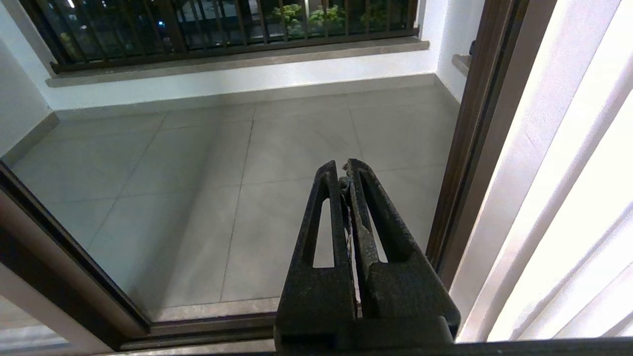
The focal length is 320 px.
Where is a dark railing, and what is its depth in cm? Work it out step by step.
Pixel: (102, 33)
Edges: (41, 36), (402, 36)
Apparent size = 402 - 41 = 361 px
Physical size ≈ 228.6 cm
Distance from the camera = focal length * physical size / apparent size = 320 * 228.6 / 361 = 202.6 cm
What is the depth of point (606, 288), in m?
0.388
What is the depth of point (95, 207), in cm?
140.5
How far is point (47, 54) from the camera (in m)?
2.019
